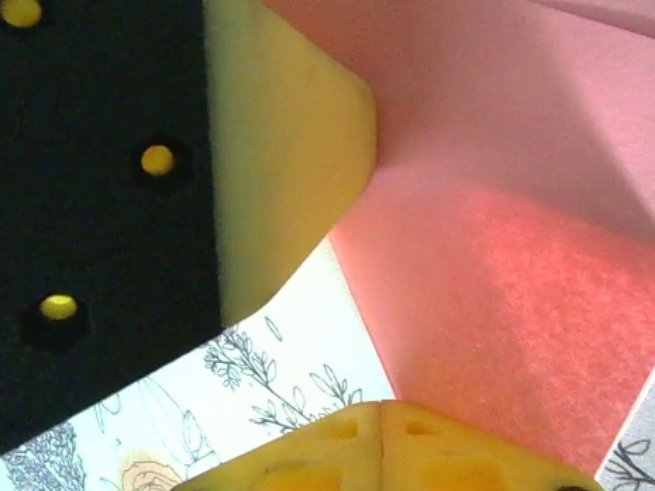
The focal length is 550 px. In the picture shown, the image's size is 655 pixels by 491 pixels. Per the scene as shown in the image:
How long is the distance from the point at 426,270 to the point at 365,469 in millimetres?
32

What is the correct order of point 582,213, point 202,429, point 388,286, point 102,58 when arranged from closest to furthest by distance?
point 102,58
point 582,213
point 388,286
point 202,429

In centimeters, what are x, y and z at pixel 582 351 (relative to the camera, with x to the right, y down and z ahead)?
(3.6, 1.5, 7.5)

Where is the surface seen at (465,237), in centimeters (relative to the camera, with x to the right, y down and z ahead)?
(2.1, -0.1, 8.2)

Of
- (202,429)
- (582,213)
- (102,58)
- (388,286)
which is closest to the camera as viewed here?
(102,58)

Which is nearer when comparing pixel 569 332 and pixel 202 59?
pixel 202 59

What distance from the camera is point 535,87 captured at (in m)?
0.071

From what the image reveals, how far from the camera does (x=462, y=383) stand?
0.288ft

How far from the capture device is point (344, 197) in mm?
76

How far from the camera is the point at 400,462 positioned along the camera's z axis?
0.070m

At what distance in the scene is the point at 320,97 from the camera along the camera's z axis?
2.63 inches

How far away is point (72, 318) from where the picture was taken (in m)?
0.054

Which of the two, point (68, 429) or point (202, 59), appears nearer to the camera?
point (202, 59)

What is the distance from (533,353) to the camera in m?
0.080

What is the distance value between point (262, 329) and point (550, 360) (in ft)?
0.187

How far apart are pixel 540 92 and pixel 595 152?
0.011 m

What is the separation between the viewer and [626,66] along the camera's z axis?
6.4 cm

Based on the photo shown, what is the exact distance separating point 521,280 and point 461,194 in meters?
0.015

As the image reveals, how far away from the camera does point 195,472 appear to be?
138 millimetres

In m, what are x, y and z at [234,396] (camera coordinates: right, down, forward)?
(-0.020, 0.033, 0.123)

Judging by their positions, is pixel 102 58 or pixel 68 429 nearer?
pixel 102 58

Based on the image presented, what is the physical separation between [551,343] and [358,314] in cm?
3.4
